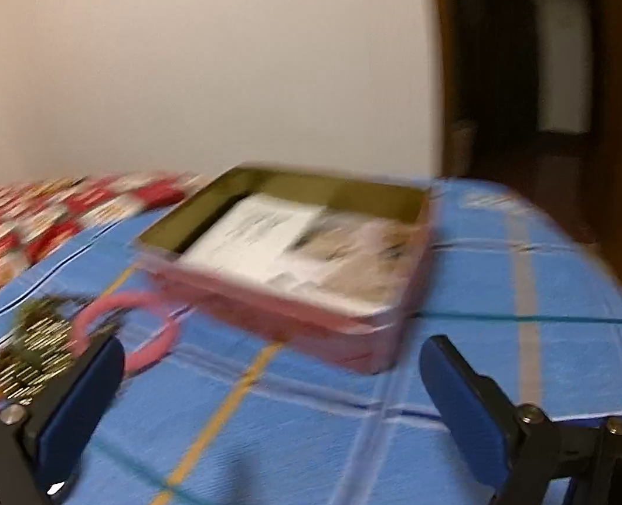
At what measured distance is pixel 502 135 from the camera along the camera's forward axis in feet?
8.264

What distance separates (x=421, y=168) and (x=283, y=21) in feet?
2.446

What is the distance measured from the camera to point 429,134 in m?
1.218

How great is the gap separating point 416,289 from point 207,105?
1.360 m

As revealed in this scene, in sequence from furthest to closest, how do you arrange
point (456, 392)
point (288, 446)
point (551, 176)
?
point (551, 176), point (288, 446), point (456, 392)

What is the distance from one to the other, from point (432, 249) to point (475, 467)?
22.4 centimetres

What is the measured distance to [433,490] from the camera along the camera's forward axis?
12.9cm

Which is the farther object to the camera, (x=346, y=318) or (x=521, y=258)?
(x=521, y=258)

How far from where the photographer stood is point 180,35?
117.8cm

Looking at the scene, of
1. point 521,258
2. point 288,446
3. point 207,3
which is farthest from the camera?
point 207,3

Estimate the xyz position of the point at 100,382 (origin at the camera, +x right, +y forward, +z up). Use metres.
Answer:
(-0.053, 0.077, -0.035)

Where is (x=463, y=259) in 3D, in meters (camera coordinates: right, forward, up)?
(0.119, 0.262, -0.007)

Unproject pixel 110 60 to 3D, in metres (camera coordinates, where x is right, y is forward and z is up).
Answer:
(-0.896, 1.281, 0.883)

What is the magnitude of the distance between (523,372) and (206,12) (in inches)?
57.17

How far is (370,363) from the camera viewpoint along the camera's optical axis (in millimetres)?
186

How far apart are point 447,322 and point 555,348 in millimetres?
75

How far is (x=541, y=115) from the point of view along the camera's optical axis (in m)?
2.341

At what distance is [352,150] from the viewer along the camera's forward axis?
132.3cm

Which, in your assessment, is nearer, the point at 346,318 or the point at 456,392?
the point at 456,392

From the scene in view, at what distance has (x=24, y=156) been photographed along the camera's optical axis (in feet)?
5.688

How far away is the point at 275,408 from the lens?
0.589 ft

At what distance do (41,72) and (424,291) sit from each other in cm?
214.6

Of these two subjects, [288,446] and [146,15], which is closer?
[288,446]
